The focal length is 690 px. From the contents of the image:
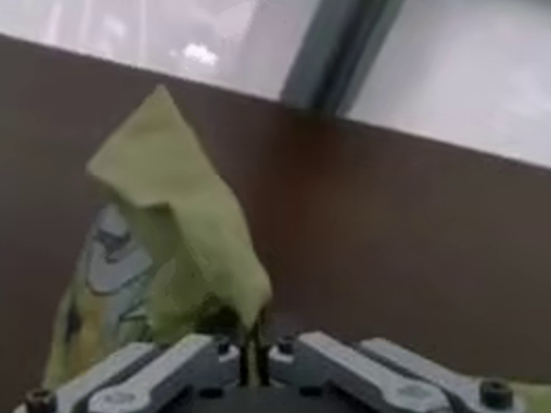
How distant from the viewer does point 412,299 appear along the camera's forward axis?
0.535 meters

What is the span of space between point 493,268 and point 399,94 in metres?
0.295

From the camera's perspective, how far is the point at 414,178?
0.670m

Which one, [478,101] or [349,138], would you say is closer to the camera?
[349,138]

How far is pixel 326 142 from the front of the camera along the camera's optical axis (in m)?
0.643

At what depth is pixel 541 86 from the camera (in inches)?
33.40

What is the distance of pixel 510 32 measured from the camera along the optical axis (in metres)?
0.792

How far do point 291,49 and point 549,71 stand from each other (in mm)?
321

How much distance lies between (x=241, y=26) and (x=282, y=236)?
30.9 cm

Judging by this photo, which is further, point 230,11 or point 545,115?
point 545,115

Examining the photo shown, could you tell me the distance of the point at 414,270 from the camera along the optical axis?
0.565 metres

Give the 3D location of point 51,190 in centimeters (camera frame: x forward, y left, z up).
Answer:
(46.3, 15.5, 1.1)

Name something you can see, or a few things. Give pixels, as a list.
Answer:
- pinched green cloth (170, 226)

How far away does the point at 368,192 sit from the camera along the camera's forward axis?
62.1 cm

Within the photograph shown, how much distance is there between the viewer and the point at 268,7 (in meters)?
0.722

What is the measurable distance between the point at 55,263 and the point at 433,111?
0.570 m

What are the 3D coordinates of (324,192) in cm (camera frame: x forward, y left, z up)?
(59.3, -4.1, 1.2)

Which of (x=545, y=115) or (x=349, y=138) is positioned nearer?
(x=349, y=138)
